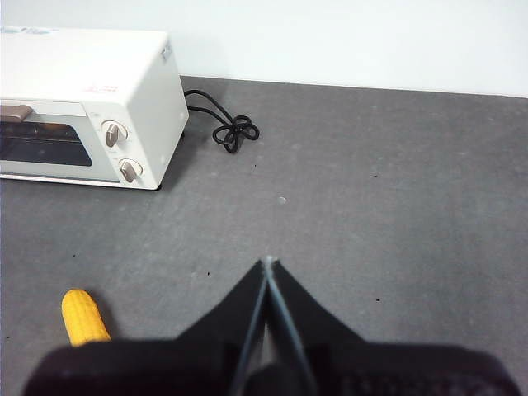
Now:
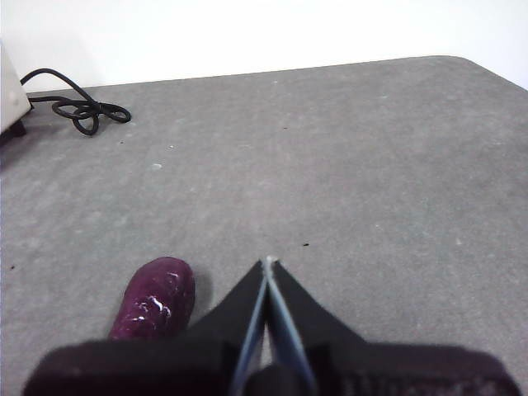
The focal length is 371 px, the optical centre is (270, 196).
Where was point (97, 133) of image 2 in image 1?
[237, 150]
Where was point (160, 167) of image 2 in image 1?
[285, 201]
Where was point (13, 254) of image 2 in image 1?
[206, 262]
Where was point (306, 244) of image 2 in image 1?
[378, 299]
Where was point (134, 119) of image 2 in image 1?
[262, 136]
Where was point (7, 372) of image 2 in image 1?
hidden
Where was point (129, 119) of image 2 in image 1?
[258, 136]
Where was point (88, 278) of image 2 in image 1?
hidden
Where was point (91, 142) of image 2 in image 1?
[233, 159]
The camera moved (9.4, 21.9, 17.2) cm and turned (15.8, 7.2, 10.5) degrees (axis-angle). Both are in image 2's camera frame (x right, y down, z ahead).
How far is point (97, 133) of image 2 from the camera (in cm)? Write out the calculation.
In image 1: (237, 150)
Lens distortion: small
Corrected for the turn = (237, 150) rotated by (-15.8, -7.2, -10.5) degrees = (190, 264)
Parallax in y = 264 - 133 = 131 px
Pixels from centre = 264 - 196 = 68 px
Depth = (focal length * move down - pixels from centre * move ahead) / parallax = (371 * 21.9 - 68 * 17.2) / 131 = (8124.9 - 1169.6) / 131 = 6955.3 / 131 = 53.1 cm
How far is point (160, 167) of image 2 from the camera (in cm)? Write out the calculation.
In image 1: (285, 201)
Lens distortion: small
Corrected for the turn = (285, 201) rotated by (-15.8, -7.2, -10.5) degrees = (248, 307)
Parallax in y = 307 - 167 = 140 px
Pixels from centre = 307 - 196 = 111 px
Depth = (focal length * move down - pixels from centre * move ahead) / parallax = (371 * 21.9 - 111 * 17.2) / 140 = (8124.9 - 1909.2) / 140 = 6215.7 / 140 = 44.4 cm
